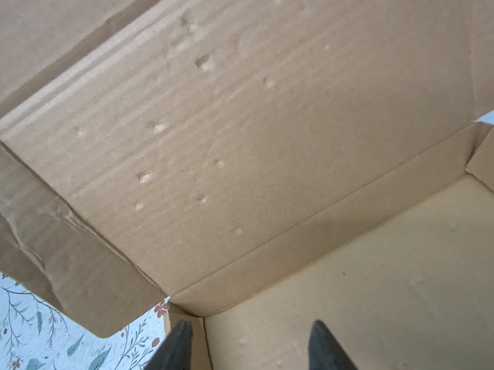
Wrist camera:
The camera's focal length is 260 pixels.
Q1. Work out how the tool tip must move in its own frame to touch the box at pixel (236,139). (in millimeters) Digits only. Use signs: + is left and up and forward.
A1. (+5, +46, +74)

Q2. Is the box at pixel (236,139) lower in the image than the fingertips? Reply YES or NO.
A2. NO

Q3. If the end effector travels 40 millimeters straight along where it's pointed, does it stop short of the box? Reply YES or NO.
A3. YES

